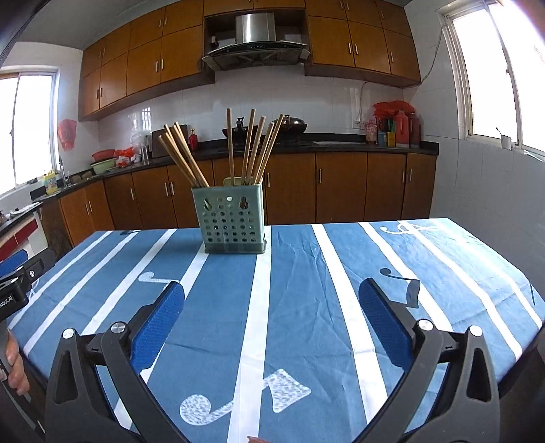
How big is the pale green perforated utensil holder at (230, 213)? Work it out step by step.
Actual size ~ 15.4 cm
Opposite edges: (226, 178), (231, 252)
Apparent size = sqrt((231 - 226)**2 + (252 - 178)**2) = 74 px
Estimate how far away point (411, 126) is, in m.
1.490
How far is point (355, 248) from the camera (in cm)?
41.7
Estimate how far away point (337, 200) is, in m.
1.576
